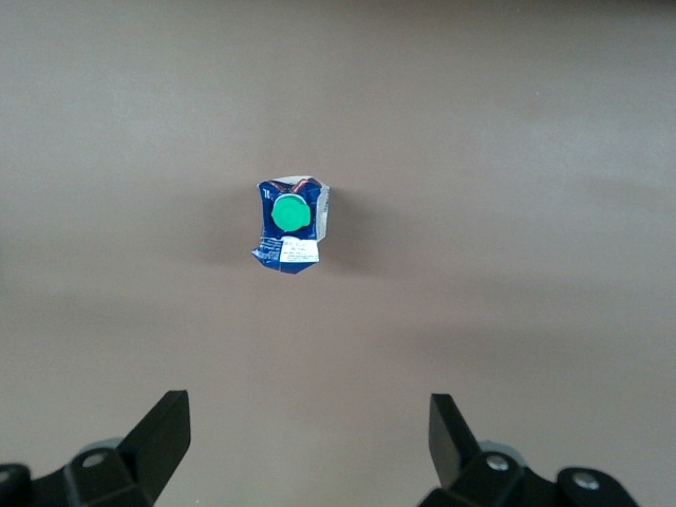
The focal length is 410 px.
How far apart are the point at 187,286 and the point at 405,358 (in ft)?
1.084

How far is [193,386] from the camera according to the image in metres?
0.605

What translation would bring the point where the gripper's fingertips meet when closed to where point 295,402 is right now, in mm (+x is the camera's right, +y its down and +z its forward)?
(-57, 162, 448)

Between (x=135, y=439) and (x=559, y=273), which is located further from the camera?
(x=559, y=273)

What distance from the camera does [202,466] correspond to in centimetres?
62.9

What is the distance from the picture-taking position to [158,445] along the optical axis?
0.125 metres

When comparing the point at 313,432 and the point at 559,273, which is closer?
the point at 559,273

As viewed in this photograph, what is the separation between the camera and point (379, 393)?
61.1 cm

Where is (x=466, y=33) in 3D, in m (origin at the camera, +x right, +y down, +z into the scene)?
(0.162, -0.286, 0.523)

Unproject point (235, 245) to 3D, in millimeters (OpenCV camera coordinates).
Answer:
(-147, -13, 568)

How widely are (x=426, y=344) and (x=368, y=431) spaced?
16.3cm

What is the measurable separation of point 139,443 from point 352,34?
53.2 centimetres

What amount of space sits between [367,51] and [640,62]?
360 millimetres

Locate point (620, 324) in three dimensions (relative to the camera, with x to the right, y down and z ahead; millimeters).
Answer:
(412, 103, 596)

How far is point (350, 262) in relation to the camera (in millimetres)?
574

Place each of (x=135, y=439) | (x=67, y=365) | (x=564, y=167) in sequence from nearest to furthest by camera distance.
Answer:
(x=135, y=439) < (x=564, y=167) < (x=67, y=365)

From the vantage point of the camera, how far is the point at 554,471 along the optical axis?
63.8 cm

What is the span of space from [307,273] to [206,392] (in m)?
0.238

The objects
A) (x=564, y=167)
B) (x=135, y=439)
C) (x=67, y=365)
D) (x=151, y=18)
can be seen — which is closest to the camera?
(x=135, y=439)

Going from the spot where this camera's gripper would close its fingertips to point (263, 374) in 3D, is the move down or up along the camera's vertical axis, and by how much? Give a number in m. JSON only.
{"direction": "down", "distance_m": 0.117}

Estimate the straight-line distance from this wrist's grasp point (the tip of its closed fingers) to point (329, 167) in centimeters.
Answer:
42.6

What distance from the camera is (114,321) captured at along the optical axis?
0.585 meters

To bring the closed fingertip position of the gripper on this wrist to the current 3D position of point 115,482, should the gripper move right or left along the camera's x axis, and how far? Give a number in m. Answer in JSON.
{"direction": "left", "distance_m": 0.047}

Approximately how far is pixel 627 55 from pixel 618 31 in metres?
0.033

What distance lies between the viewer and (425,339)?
596 mm

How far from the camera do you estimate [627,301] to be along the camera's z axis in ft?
1.936

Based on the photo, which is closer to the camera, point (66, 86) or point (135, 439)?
point (135, 439)
